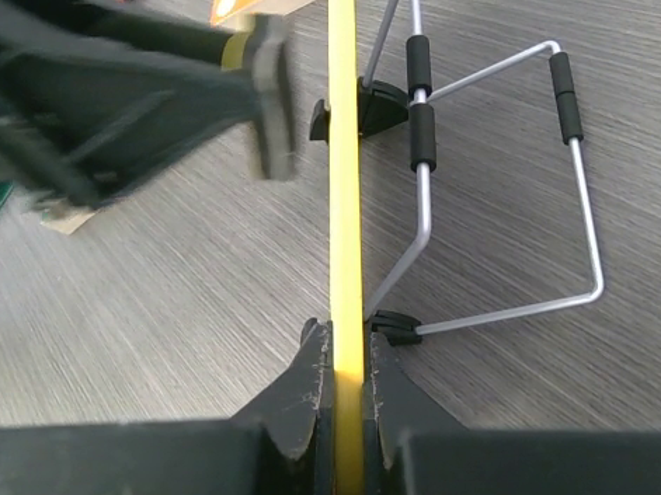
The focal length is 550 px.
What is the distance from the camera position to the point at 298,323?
36.2cm

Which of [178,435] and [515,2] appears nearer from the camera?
[178,435]

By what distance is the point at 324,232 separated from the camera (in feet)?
1.240

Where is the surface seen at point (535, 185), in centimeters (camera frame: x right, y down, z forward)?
(11.4, -3.4, 30.0)

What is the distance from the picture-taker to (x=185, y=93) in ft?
0.708

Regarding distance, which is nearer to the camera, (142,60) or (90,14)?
(142,60)

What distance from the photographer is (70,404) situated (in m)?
0.472

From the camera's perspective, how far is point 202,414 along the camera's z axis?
38.1cm

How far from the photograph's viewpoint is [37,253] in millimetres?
599

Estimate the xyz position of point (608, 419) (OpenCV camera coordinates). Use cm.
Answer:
(12.6, 7.8, 23.7)

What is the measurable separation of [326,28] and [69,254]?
0.333 m

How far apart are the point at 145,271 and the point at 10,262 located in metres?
0.246

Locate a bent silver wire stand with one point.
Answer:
(566, 97)

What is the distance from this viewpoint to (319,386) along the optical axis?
0.100 m

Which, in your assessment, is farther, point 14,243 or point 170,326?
point 14,243

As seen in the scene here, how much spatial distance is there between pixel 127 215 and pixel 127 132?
32.2cm

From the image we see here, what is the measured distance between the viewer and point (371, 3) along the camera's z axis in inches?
17.07
